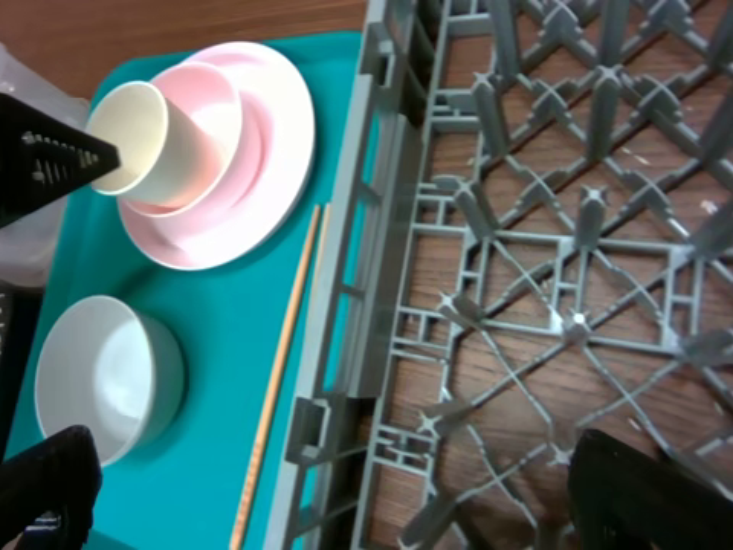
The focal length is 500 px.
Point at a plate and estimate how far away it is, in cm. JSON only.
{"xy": [263, 74], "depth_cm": 37.4}
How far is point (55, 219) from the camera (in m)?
0.472
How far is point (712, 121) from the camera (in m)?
0.229
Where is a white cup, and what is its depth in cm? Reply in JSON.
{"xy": [171, 159], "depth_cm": 31.0}
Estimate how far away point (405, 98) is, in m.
0.295
